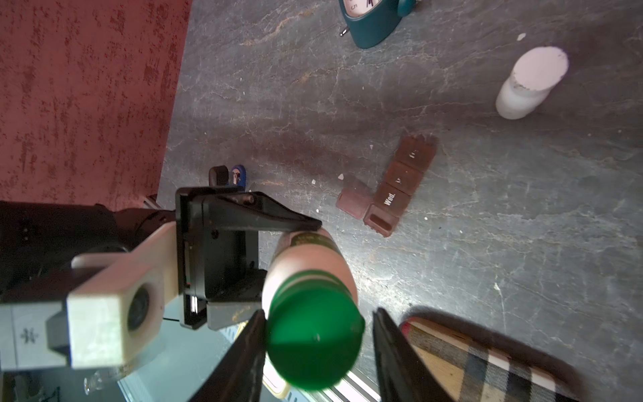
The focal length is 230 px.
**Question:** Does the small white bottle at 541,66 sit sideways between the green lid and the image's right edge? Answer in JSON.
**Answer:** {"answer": "yes"}

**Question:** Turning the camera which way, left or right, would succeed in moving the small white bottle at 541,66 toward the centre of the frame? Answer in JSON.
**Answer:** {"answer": "right"}

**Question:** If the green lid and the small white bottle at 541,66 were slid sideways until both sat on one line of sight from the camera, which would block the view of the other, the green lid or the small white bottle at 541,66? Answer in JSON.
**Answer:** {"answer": "the green lid"}

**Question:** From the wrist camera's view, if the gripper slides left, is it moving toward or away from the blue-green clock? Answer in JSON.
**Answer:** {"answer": "away from"}

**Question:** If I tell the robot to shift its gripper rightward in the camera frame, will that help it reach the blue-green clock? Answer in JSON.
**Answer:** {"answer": "yes"}

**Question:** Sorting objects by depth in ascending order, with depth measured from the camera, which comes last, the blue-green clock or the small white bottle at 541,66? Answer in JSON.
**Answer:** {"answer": "the blue-green clock"}

